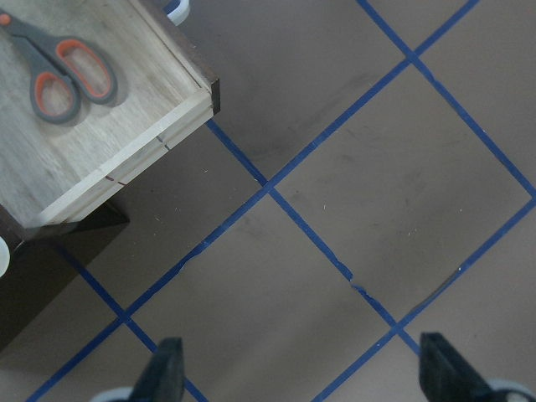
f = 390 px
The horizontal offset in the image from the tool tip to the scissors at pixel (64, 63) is 20.1 cm to the left.
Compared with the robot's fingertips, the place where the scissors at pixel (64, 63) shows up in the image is higher.
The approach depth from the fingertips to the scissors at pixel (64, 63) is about 20.8 cm.
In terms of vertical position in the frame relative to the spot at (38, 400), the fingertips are further up.
